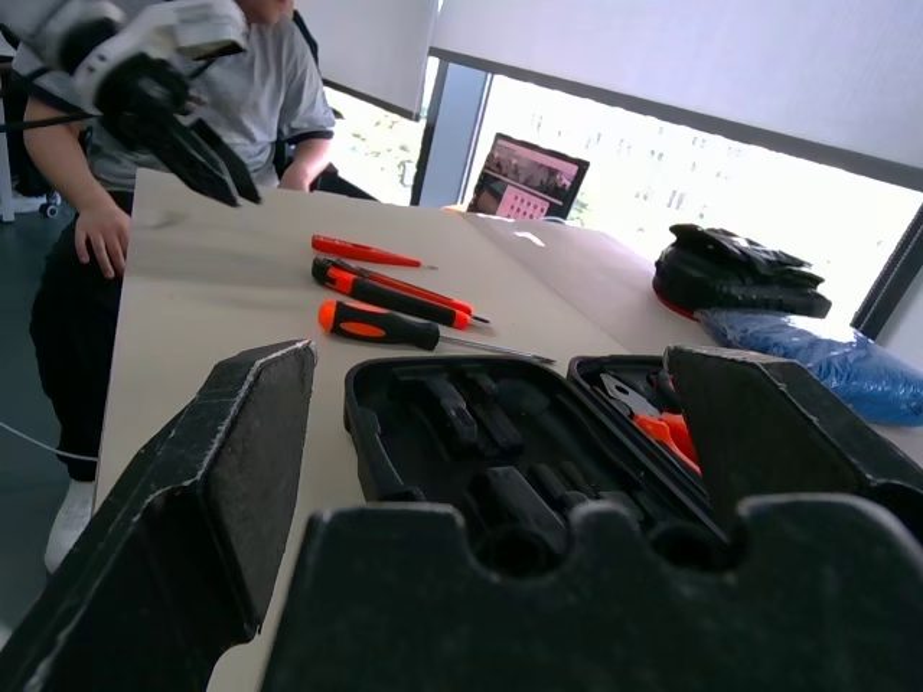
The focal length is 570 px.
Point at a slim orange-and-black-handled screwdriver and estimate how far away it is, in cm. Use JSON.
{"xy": [354, 320], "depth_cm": 40.8}
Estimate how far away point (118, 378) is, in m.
0.310
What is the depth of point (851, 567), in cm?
4.6
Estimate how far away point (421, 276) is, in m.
0.577
